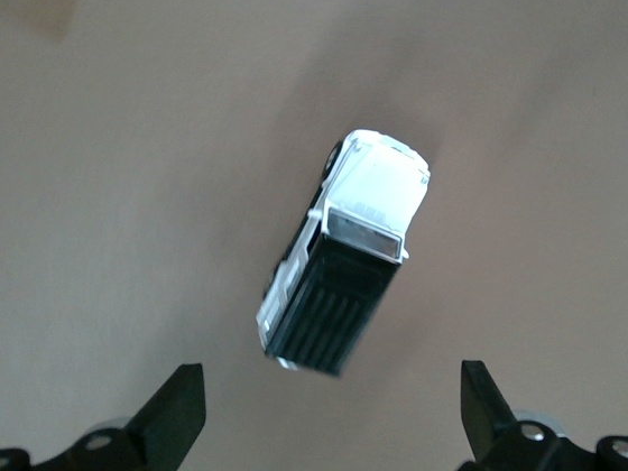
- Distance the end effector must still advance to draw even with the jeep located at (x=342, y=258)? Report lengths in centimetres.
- around 4.7 centimetres
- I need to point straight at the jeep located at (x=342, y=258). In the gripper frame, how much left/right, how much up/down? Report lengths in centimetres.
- right: 0.1 centimetres, then up: 3.3 centimetres
